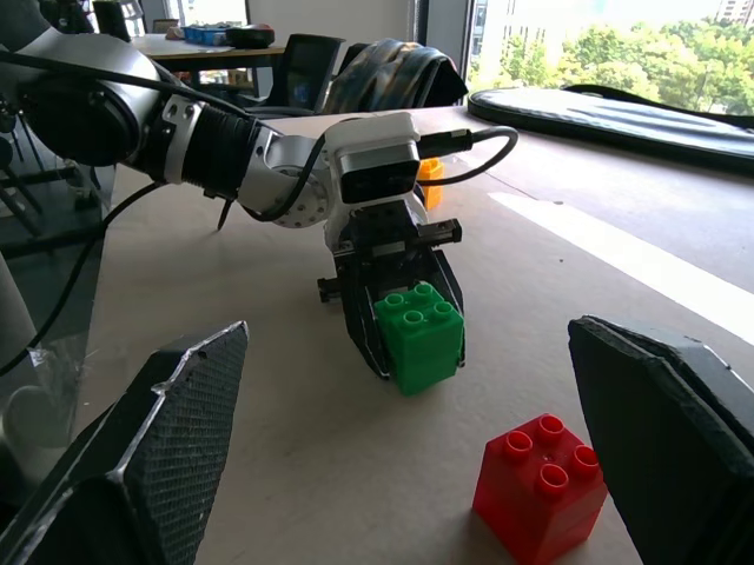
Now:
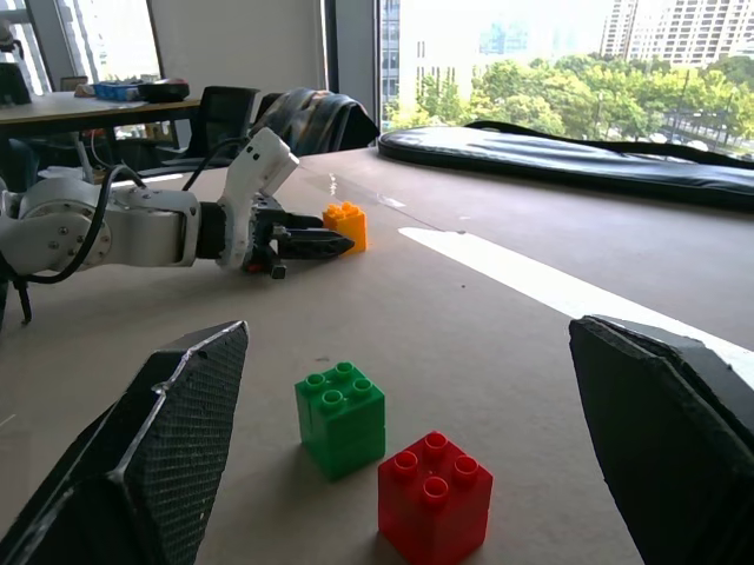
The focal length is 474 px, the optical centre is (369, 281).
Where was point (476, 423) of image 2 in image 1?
[579, 408]
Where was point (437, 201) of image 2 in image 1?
[532, 168]
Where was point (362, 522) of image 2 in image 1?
[454, 495]
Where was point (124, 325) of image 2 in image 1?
[213, 265]
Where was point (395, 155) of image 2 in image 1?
[485, 116]
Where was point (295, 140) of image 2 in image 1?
[379, 93]
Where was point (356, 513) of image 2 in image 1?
[447, 486]
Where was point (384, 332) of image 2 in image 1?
[477, 300]
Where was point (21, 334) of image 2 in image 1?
[118, 264]
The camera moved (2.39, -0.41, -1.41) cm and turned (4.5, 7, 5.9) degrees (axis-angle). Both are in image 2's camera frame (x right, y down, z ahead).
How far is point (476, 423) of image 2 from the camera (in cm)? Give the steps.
Same point in image 1: (579, 408)
Lens distortion: small
Corrected for the turn = (579, 408) rotated by (-4.5, -7, -5.9) degrees = (530, 423)
Disparity in x = 530 - 476 = 54 px
Pixels from centre = 530 - 369 = 161 px
Depth = (focal length · move right - pixels from centre · move ahead) / disparity = (474 · 2.39 - 161 · (-1.41)) / 54 = (1132.86 - (-227.01)) / 54 = 1359.87 / 54 = 25.2 cm
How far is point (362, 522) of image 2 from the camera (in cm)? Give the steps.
Same point in image 1: (454, 495)
Lens distortion: small
Corrected for the turn = (454, 495) rotated by (-4.5, -7, -5.9) degrees = (421, 530)
Disparity in x = 421 - 362 = 59 px
Pixels from centre = 421 - 369 = 52 px
Depth = (focal length · move right - pixels from centre · move ahead) / disparity = (474 · 2.39 - 52 · (-1.41)) / 59 = (1132.86 - (-73.32)) / 59 = 1206.18 / 59 = 20.4 cm
